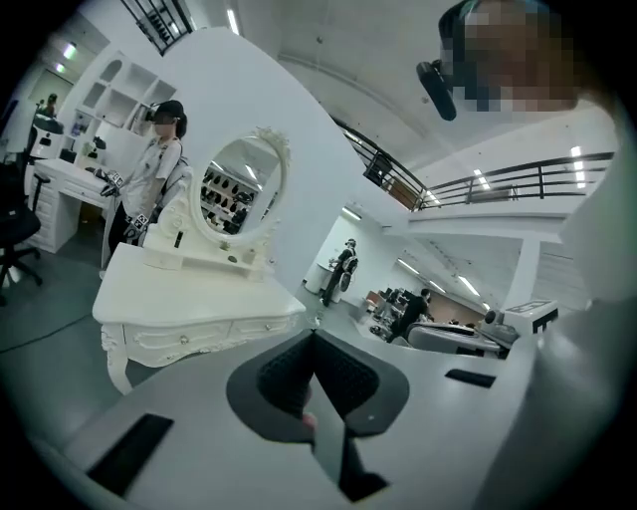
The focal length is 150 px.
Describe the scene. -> A fisheye view shows a large, bright indoor space with white walls and an upper level with dark railings. An ornate white vanity stands near the front, with a gripper at the bottom of the view. Several people are around the room, including one in a dark cap on the left and one close to the camera with a blurred face.
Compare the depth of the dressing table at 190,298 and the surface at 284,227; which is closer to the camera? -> dressing table at 190,298
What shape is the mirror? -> Oval.
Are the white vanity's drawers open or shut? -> The drawers are shut.
